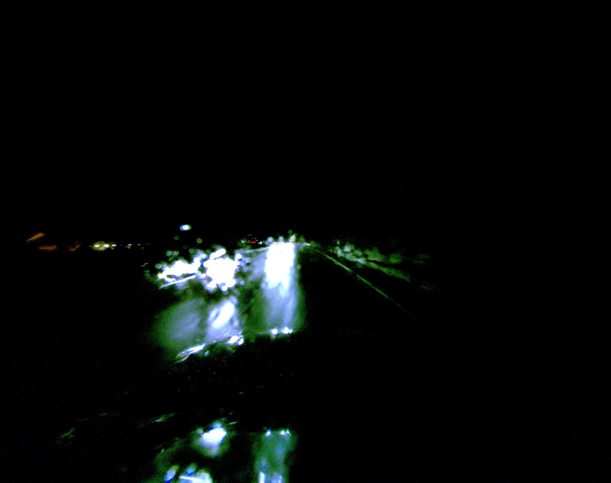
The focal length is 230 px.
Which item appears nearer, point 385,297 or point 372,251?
point 385,297

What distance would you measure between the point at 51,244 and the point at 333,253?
3686 centimetres

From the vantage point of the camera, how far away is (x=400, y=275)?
7.52 m

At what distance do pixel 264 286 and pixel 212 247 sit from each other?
2.25m

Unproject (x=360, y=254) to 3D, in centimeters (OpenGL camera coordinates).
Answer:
(292, -79, -1317)

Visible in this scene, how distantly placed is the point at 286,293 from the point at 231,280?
232cm

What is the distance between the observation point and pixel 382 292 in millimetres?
6712

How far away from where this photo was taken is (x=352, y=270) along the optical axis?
441 inches

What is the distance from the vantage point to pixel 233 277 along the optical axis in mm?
8008

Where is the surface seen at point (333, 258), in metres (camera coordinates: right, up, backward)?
(1.97, -1.51, -18.87)

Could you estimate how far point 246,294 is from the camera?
22.0 feet

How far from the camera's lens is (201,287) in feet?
25.3

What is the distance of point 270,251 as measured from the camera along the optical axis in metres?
28.6

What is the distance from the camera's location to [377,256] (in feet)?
34.4

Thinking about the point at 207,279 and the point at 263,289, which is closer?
the point at 263,289

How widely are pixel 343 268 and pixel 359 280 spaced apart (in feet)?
12.3

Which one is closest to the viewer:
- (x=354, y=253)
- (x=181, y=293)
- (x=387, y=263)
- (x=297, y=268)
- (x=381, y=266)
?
(x=181, y=293)

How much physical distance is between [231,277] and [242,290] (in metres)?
0.62

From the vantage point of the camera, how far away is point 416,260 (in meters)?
6.71

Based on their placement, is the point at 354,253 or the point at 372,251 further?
the point at 354,253

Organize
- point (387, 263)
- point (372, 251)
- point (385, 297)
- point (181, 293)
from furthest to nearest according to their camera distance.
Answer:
1. point (372, 251)
2. point (387, 263)
3. point (181, 293)
4. point (385, 297)

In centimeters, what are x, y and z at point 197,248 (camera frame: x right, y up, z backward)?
(-382, -27, -780)

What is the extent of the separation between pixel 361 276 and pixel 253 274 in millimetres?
4632
